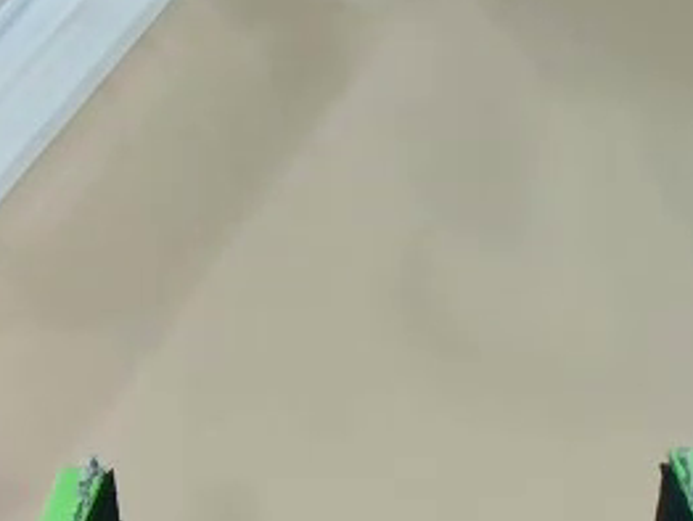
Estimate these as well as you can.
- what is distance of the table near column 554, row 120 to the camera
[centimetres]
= 47.7
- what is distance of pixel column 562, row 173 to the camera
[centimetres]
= 46.4
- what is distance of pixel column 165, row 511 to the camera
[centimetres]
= 39.8
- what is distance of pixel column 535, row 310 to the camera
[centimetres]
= 43.5
